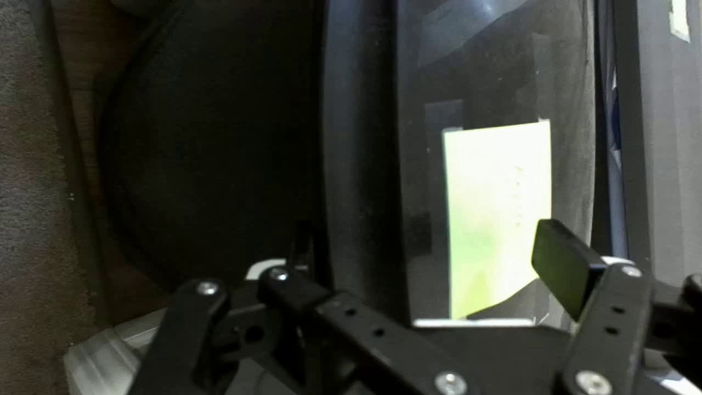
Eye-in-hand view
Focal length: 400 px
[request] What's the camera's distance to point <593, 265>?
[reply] 4.9in
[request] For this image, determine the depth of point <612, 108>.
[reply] 14.1in
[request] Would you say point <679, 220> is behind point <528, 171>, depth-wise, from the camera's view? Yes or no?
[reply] yes
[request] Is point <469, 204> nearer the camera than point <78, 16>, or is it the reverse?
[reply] point <469, 204>
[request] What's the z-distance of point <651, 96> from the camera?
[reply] 13.6in
